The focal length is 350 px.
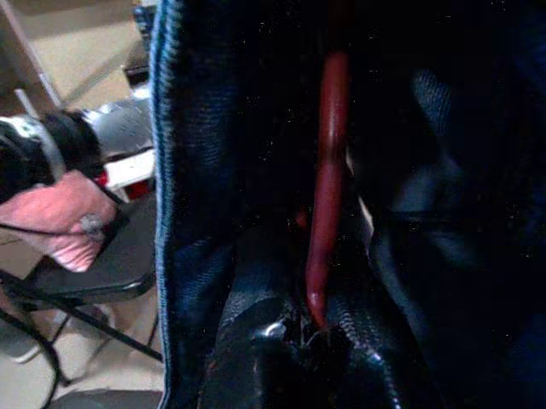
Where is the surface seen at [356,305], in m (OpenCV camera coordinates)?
(0.015, 0.017, 0.057)

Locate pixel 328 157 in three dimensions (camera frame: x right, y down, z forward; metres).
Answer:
(0.010, -0.007, 0.056)

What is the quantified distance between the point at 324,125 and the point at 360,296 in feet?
0.10

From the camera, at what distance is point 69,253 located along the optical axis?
86.8cm

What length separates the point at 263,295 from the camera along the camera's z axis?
6.0 cm

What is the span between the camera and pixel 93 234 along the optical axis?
0.90 m

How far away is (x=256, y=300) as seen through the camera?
0.06m

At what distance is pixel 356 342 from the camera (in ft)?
0.18

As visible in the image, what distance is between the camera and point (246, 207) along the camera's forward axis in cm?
9.2

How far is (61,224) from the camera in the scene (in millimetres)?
860

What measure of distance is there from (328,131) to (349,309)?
2.9cm

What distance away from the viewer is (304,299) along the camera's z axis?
0.06 metres

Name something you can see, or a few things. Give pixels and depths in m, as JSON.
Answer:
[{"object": "black chair", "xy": [120, 273], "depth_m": 0.849}]
